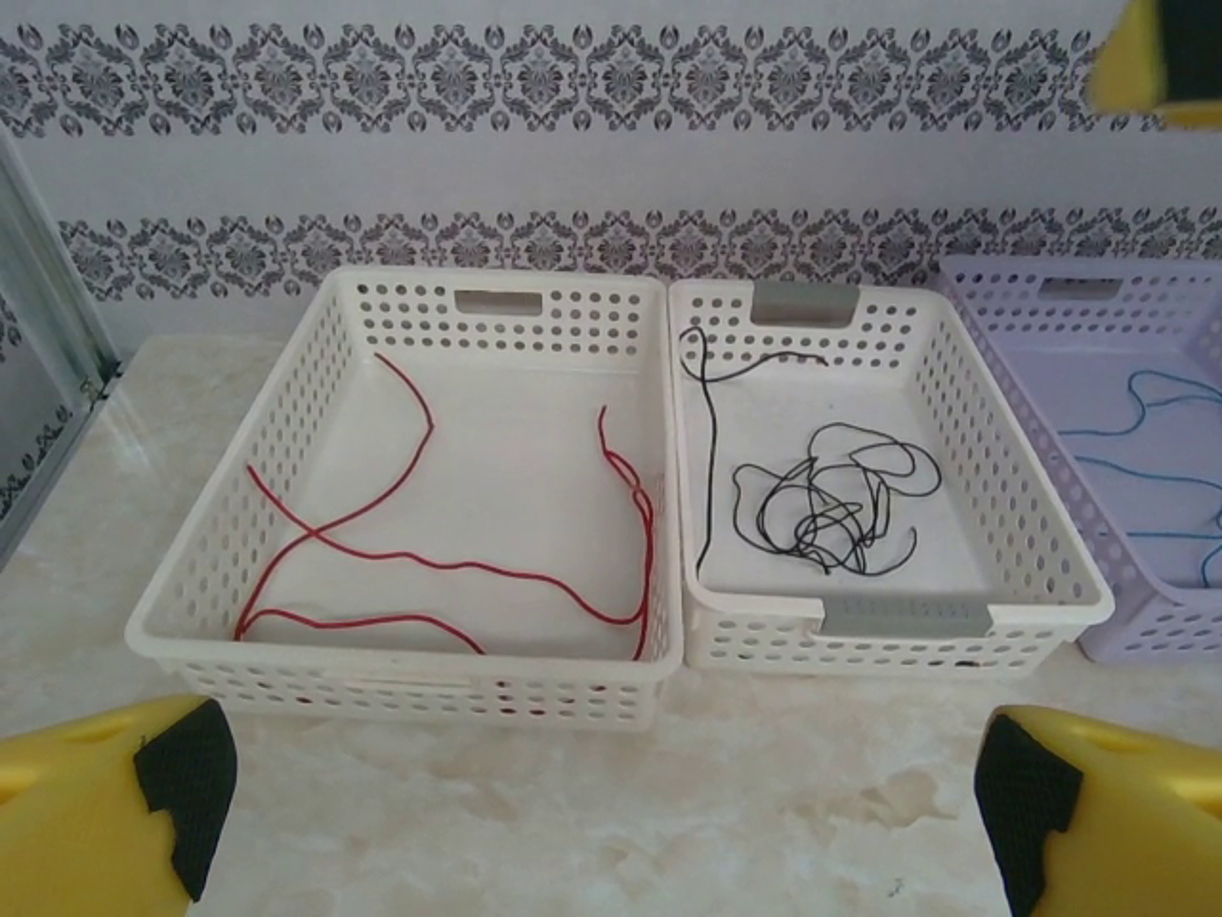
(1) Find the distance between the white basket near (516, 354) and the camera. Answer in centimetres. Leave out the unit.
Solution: 60.3
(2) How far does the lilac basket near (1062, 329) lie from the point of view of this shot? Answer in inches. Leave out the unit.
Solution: 25.0
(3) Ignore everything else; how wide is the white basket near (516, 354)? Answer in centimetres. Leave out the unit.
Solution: 25.3
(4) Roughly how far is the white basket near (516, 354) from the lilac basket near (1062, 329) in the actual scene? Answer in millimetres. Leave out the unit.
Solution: 463
